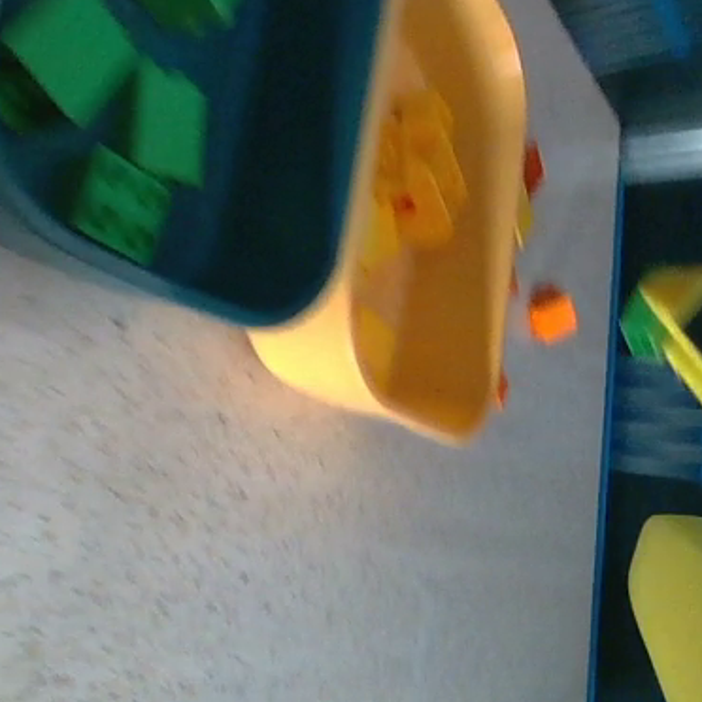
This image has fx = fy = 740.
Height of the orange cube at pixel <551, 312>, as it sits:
3.0 centimetres
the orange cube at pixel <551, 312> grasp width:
3.8 centimetres
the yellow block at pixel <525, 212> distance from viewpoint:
52.1 centimetres
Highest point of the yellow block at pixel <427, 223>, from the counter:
4.5 centimetres
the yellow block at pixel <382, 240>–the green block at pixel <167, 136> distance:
15.7 centimetres
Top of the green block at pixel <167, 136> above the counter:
1.9 centimetres
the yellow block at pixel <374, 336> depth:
40.9 centimetres
